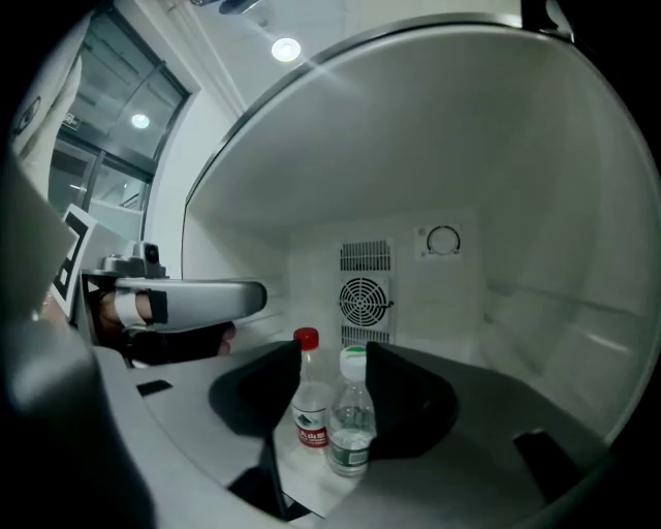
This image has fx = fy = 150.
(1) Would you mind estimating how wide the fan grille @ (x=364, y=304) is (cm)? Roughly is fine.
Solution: 8 cm.
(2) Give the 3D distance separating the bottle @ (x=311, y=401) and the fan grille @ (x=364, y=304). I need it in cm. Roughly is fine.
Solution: 16 cm.
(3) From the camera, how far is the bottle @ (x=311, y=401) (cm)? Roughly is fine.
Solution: 16 cm.
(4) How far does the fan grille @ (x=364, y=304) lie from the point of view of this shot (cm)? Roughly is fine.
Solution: 24 cm.
